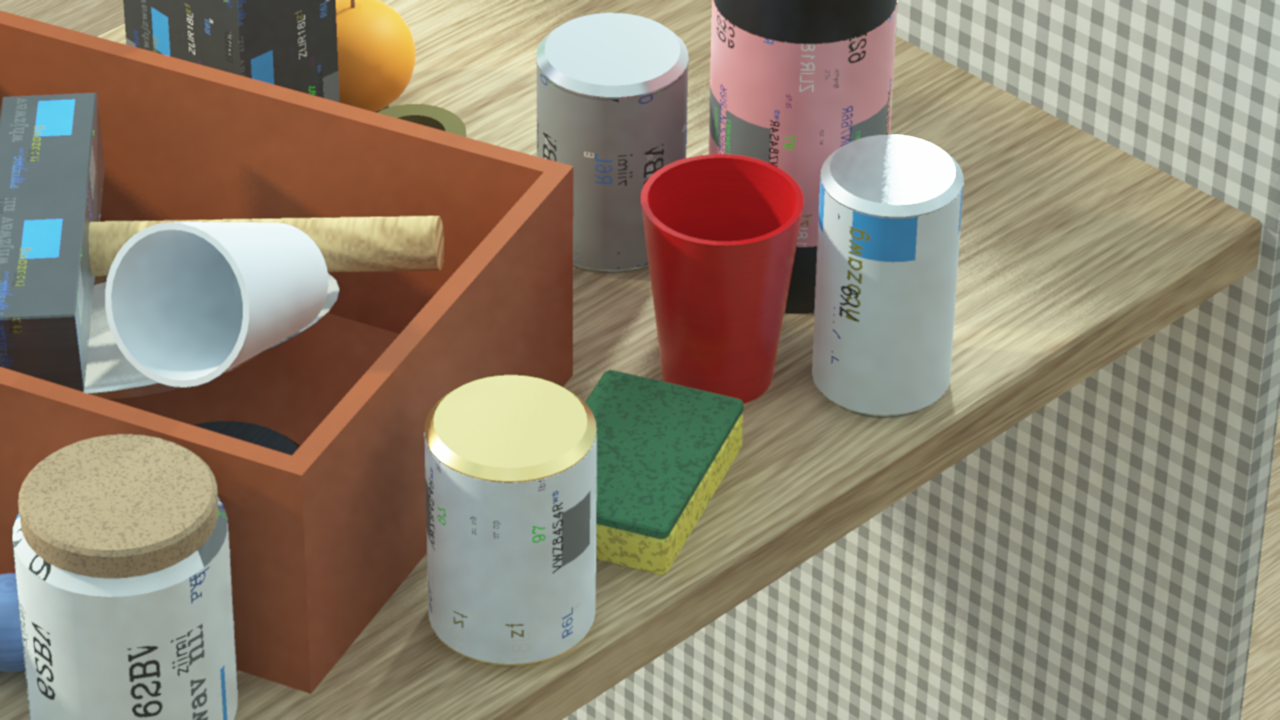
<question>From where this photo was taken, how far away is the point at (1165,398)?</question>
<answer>About 2.30 metres</answer>
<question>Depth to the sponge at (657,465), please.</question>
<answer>About 1.98 metres</answer>
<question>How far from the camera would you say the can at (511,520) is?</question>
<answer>About 1.85 metres</answer>
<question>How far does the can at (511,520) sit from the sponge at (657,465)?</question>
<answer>About 0.14 metres</answer>
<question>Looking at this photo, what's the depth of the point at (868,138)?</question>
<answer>About 2.03 metres</answer>
